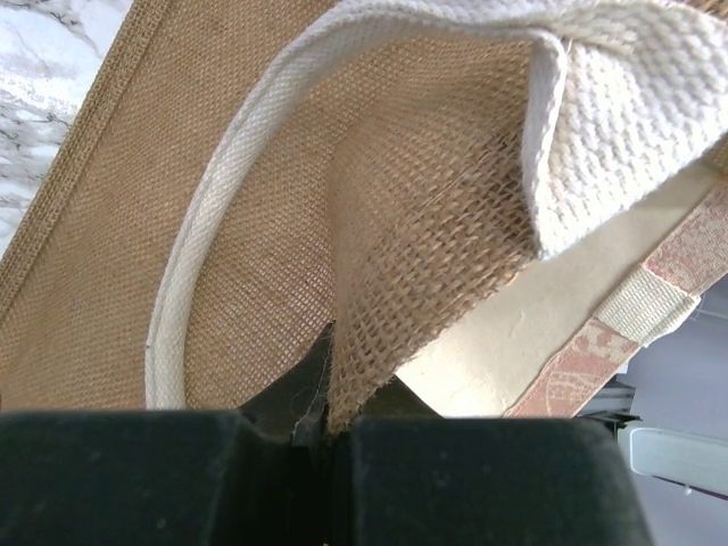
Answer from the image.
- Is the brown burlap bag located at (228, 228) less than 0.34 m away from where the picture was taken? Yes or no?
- Yes.
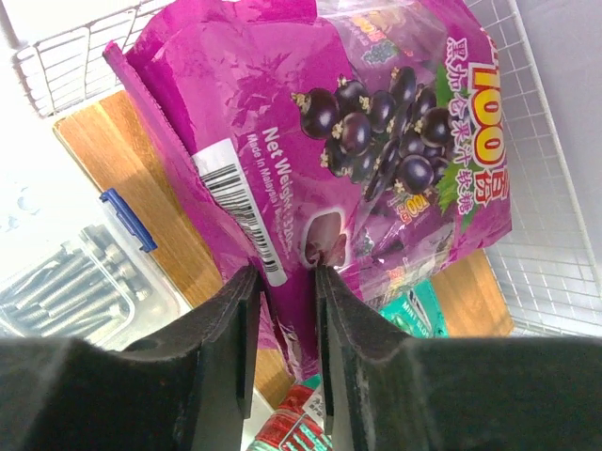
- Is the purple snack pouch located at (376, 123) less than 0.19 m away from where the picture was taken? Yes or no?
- Yes.
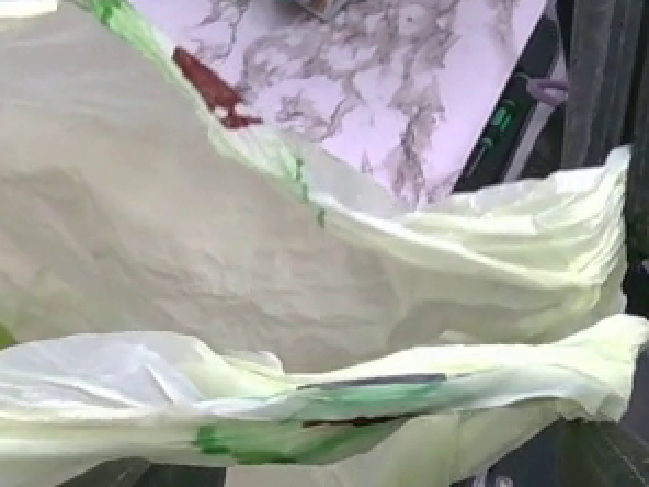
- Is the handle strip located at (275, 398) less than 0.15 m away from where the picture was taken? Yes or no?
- Yes.
